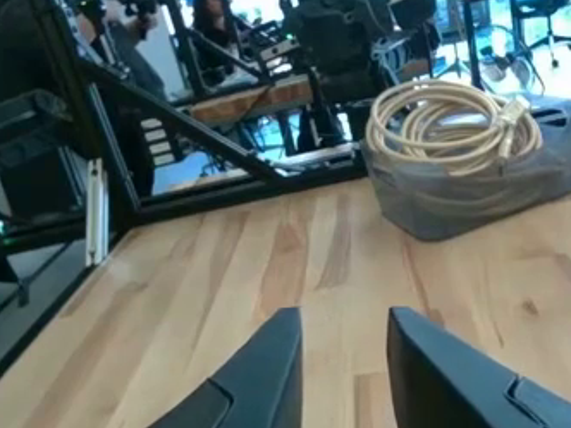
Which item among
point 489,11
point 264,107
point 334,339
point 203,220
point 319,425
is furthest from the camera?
point 489,11

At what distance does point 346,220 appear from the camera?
2.049 ft

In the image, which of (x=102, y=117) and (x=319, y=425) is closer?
(x=319, y=425)

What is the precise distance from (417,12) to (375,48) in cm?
5.7

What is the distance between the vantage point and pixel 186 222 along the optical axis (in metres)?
0.777

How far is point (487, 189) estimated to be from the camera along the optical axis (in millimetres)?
518

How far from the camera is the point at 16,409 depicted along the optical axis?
446 millimetres

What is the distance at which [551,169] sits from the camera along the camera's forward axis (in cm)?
52.3

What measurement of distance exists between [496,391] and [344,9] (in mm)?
553

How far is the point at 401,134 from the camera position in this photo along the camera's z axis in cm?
58.1

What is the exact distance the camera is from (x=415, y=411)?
0.092 m

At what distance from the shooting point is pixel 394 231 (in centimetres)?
56.6

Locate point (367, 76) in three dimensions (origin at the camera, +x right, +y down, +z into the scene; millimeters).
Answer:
(96, -160, 661)

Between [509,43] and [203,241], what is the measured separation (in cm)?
359.6

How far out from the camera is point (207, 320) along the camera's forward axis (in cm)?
50.1

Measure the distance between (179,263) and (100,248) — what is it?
0.141 metres

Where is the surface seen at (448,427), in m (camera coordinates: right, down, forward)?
(0.024, 0.031, 0.079)

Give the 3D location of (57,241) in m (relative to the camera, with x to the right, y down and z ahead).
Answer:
(-0.335, 0.041, 0.835)

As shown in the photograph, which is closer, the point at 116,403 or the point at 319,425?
the point at 319,425

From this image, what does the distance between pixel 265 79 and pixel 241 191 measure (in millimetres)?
992

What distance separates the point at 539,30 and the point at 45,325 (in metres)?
3.921

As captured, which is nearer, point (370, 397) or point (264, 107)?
point (370, 397)

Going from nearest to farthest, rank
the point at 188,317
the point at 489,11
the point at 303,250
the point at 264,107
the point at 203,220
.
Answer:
the point at 188,317 → the point at 303,250 → the point at 203,220 → the point at 264,107 → the point at 489,11
